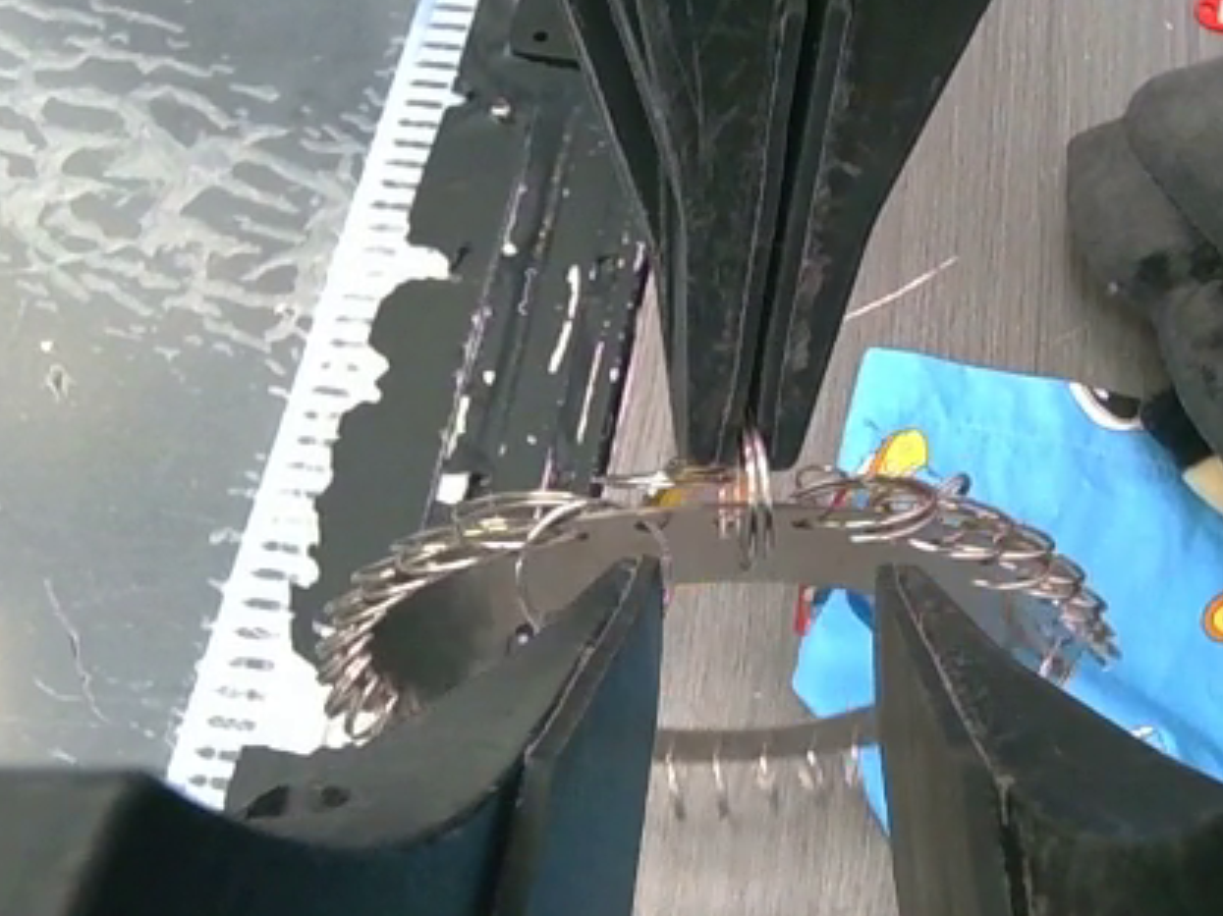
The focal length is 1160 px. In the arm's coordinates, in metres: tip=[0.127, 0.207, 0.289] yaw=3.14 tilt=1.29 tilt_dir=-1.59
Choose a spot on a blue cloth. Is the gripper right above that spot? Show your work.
Blue cloth: pixel (1195, 684)
Where the gripper would land: (727, 825)
Error right in the picture: about 0.170 m
Error up in the picture: about 0.049 m
Picture right, in the arm's axes = (cos(yaw), sin(yaw)) = (cos(3.14), sin(3.14)) = (-1.000, 0.002)
Picture up, in the arm's axes = (-sin(yaw), cos(yaw)) = (-0.002, -1.000)
Move = error right * picture right + error up * picture up = 0.170 * (-1.000, 0.002) + 0.049 * (-0.002, -1.000) = (-0.170, -0.049) m
Target = tip + move = (0.127, 0.207) + (-0.170, -0.049) = (-0.043, 0.158) m
Length of the move = sqrt((-0.170)^2 + (-0.049)^2) = 0.177 m
Lined up (within 0.02 m)? 0.177 >= 0.02, so no
